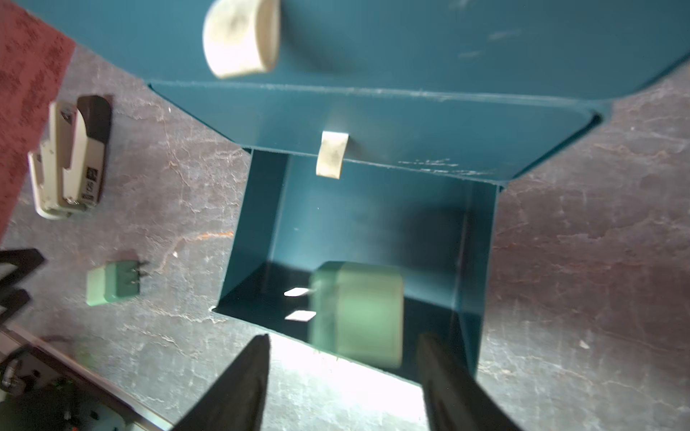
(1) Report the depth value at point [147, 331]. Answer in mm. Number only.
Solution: 274
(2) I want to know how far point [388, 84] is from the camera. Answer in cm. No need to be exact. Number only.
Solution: 8
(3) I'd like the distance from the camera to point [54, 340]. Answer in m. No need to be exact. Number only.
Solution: 0.31
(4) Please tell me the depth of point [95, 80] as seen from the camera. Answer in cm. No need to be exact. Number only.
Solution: 37
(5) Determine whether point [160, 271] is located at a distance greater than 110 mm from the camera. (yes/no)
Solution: Yes
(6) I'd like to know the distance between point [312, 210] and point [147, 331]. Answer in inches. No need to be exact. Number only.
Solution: 9
